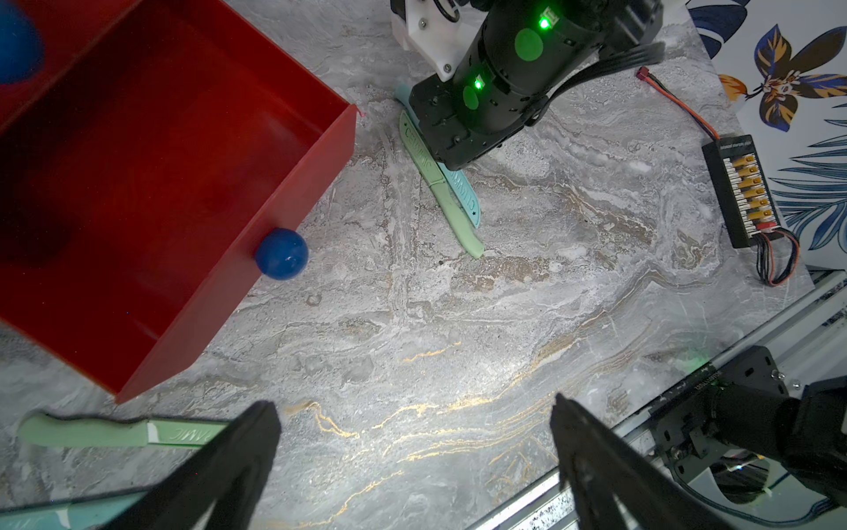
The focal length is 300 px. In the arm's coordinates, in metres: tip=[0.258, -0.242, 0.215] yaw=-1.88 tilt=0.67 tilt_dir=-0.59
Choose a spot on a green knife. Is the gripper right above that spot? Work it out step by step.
Green knife: at (77, 437)
Going straight down, the gripper lands at: (373, 342)
Offset right in the picture ≈ -0.231 m
Offset up in the picture ≈ -0.062 m
Picture right, in the arm's axes = (cos(yaw), sin(yaw)) = (cos(-1.88), sin(-1.88)) = (-0.304, -0.953)
Picture up, in the arm's axes = (-sin(yaw), cos(yaw)) = (0.953, -0.304)
Move = offset right × picture right + offset up × picture up = -0.231 × (-0.304, -0.953) + (-0.062) × (0.953, -0.304) = (0.011, 0.239) m
Target = tip + move = (0.258, -0.242) + (0.011, 0.239) = (0.269, -0.003) m
Length of the move = √(0.011² + 0.239²) = 0.239 m
Lined up (within 0.02 m)? 0.239 ≥ 0.02, so no
